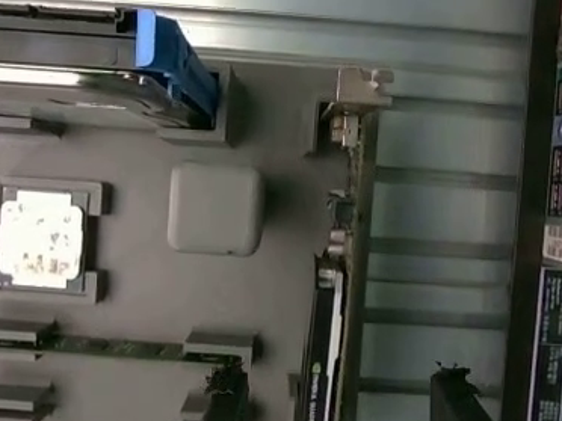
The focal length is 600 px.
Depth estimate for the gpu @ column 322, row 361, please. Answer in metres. 0.251 m
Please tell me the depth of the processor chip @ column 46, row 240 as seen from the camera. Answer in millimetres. 312 mm
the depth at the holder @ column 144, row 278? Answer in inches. 12.8 in
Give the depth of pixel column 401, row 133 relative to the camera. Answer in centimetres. 32.5 cm
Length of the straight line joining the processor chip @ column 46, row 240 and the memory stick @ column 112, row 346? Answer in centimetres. 6.5 cm
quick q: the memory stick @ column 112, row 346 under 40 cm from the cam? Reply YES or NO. YES
